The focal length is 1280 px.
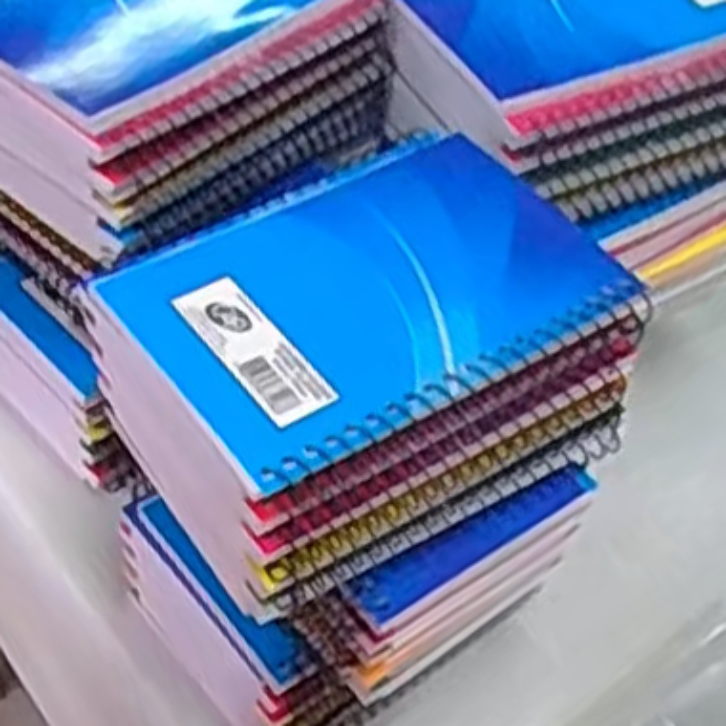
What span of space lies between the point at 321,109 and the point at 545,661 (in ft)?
0.70

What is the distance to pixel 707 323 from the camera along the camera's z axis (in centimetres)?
58.7

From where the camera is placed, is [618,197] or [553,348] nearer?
[553,348]

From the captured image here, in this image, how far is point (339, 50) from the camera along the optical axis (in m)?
0.43

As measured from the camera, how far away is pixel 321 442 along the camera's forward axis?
0.32 metres

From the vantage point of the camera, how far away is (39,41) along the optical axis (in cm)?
44.0

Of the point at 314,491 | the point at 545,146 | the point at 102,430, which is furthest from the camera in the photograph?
the point at 102,430

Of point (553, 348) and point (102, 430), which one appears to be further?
point (102, 430)

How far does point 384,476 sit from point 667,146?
18.6 centimetres

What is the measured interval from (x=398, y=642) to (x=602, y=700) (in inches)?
4.93

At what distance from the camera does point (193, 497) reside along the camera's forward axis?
33.8cm

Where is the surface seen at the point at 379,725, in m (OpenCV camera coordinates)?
(0.005, 0.125, 0.446)

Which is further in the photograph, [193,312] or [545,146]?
[545,146]

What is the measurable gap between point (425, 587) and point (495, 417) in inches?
2.04

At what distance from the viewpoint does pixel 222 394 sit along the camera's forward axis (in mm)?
323

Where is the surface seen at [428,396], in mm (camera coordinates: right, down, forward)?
(17, 8, 330)

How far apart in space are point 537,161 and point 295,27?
0.09 metres

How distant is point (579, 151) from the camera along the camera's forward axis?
1.405ft

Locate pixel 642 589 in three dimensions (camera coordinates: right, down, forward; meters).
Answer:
(0.104, 0.085, 0.493)

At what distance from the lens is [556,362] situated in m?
0.36

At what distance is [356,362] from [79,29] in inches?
7.55

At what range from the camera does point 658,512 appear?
20.31 inches

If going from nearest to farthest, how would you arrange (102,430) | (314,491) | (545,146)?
(314,491)
(545,146)
(102,430)
